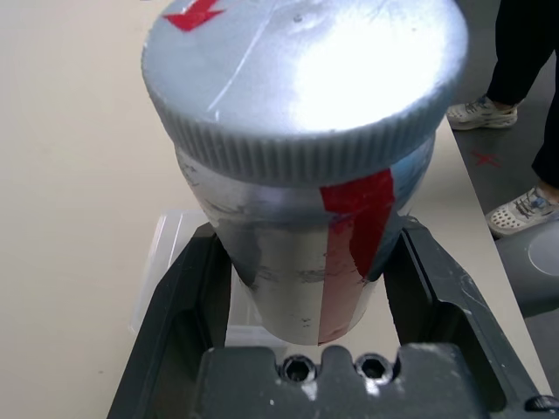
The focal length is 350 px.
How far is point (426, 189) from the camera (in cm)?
31.4
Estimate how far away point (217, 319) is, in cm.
10.3
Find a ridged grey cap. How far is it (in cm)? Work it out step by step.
Pixel: (280, 92)
Endpoints: (148, 92), (452, 92)
Apparent size = 452 - 148 = 304 px
Physical size: about 5.3 cm
Distance = focal length * physical size / apparent size = 350 * 5.3 / 304 = 6.1 cm
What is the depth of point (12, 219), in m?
0.314
